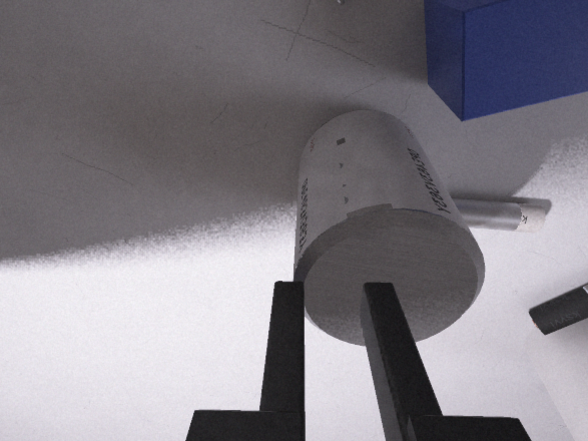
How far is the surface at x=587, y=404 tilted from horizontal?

90°.

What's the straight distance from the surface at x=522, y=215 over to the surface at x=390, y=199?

5.8 inches.

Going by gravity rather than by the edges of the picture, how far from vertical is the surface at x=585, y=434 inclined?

0°.

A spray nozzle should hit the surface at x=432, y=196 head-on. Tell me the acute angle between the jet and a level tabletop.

0°.

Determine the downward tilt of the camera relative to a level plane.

55°.

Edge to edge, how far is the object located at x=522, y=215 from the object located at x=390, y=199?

0.7 inches.

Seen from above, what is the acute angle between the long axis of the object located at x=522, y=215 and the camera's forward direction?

89°.

